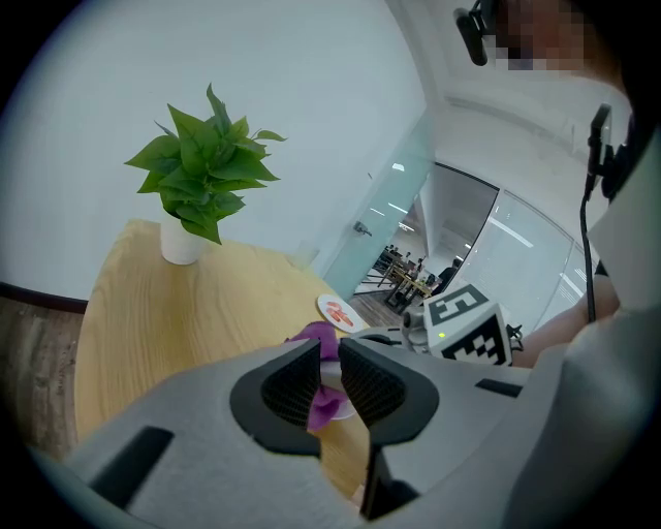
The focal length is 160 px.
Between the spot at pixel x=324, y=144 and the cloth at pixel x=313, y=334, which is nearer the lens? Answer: The cloth at pixel x=313, y=334.
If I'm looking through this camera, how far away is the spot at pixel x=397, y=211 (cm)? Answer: Around 158.2 centimeters.
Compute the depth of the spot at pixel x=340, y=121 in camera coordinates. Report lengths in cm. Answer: Around 71.7 centimeters.
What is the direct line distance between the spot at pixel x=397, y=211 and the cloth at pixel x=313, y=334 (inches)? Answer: Around 67.8 inches.
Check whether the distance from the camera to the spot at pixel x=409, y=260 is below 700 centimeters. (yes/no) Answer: Yes.
